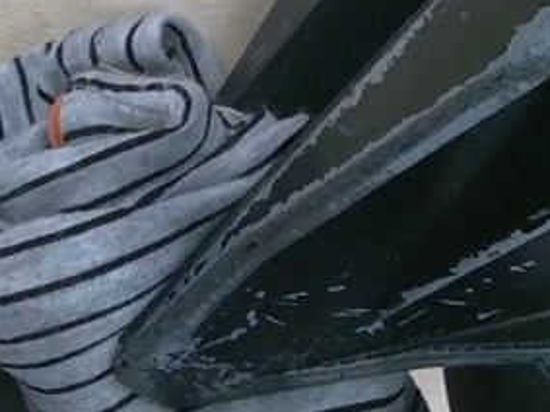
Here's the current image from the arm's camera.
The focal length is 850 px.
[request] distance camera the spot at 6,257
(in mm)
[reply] approximately 112 millimetres
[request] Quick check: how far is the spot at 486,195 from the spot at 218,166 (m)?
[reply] approximately 0.036 metres
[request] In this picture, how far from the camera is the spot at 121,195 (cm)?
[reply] approximately 11.5 centimetres
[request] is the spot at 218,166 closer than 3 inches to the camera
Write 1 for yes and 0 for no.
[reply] 0
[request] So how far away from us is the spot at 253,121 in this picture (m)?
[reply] approximately 0.125 metres
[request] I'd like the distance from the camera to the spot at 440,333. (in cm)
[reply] approximately 11.9 centimetres
